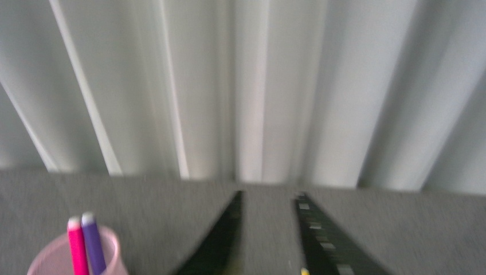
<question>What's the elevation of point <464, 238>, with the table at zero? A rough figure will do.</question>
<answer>It's 0 cm up.</answer>
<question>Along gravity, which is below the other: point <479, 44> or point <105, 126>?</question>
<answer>It's point <105, 126>.</answer>
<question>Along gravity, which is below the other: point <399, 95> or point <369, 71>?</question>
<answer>Point <399, 95> is lower.</answer>
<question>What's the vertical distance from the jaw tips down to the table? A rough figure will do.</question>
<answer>I'd estimate 28 cm.</answer>
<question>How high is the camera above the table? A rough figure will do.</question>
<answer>It's 35 cm up.</answer>
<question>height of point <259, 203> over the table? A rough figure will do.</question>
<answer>It's 0 cm up.</answer>
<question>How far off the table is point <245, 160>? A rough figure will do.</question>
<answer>Its height is 6 cm.</answer>
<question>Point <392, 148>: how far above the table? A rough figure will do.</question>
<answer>Its height is 9 cm.</answer>
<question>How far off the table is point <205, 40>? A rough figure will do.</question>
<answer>Its height is 29 cm.</answer>
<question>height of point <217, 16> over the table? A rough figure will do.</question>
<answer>It's 33 cm up.</answer>
